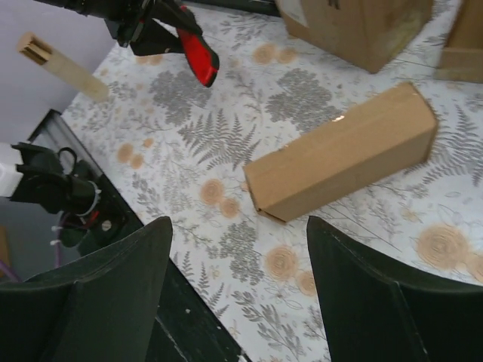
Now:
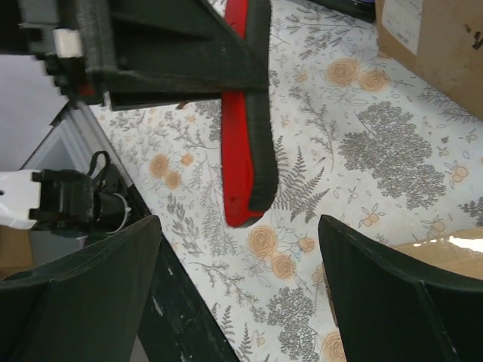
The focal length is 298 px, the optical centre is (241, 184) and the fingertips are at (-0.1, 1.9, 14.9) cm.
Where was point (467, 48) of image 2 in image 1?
[327, 7]
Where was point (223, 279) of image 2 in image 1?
[182, 230]
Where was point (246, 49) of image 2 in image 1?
out of view
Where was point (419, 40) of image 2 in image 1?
[304, 13]
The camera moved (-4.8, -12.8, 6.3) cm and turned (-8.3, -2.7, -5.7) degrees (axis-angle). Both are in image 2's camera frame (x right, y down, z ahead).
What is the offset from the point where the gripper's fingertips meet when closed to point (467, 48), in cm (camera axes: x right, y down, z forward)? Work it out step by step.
Match in image 1: (327, 7)
Lens distortion: small
Without the rotation = (327, 7) rotated by (8.3, 2.7, 5.7) degrees = (374, -49)
Parallax in y = -49 − 48 = -97 px
Pixels from centre = -49 − 184 = -233 px
Depth = (focal length × move down − pixels from centre × move ahead) / parallax = (298 × (-12.8) − (-233) × 6.3) / (-97) = (-3814.4 − (-1467.9)) / (-97) = -2346.5 / (-97) = 24.2 cm
Right of the camera ≈ 18.6 cm
Down from the camera ≈ -11.2 cm
From the fingertips = (right, down, depth) − fingertips = (18.6, -11.2, 24.2) − (-0.1, 1.9, 14.9) = (18.7, -13.1, 9.3) cm
Between the fingers? no
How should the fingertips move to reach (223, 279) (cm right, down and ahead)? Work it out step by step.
Match in image 1: (182, 230)
Lens distortion: small
Without the rotation = (182, 230) rotated by (8.3, 2.7, 5.7) degrees = (195, 181)
Parallax in y = 181 − 279 = -98 px
Pixels from centre = 181 − 184 = -3 px
Depth = (focal length × move down − pixels from centre × move ahead) / parallax = (298 × (-12.8) − (-3) × 6.3) / (-98) = (-3814.4 − (-18.9)) / (-98) = -3795.5 / (-98) = 38.7 cm
Right of the camera = (x − centre x) × depth / focal length = (223 − 241) × 38.7 / 298 = -2.3 cm
Down from the camera = (y − centre y) × depth / focal length = (279 − 184) × 38.7 / 298 = 12.3 cm
From the fingertips = (right, down, depth) − fingertips = (-2.3, 12.3, 38.7) − (-0.1, 1.9, 14.9) = (-2.2, 10.4, 23.8) cm
Between the fingers? no
